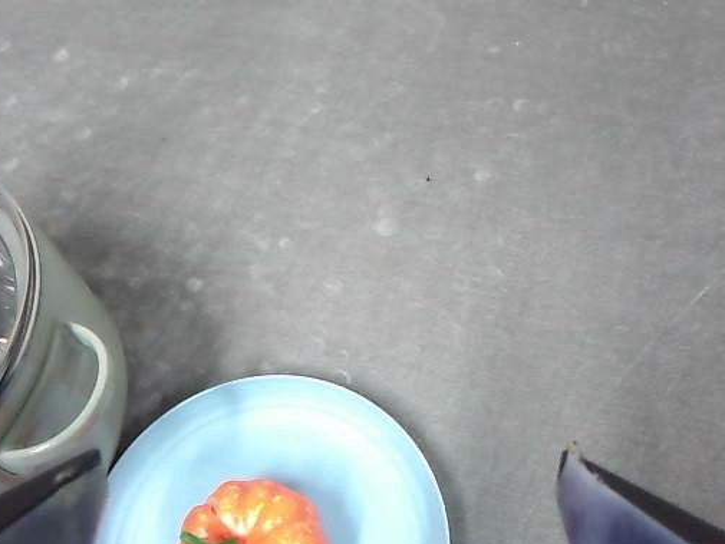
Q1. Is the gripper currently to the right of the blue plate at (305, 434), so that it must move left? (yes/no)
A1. Yes.

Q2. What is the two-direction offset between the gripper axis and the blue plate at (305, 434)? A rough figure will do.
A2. Left: 2 cm, then down: 12 cm.

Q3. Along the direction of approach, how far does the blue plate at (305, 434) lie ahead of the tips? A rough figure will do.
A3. Roughly 24 cm.

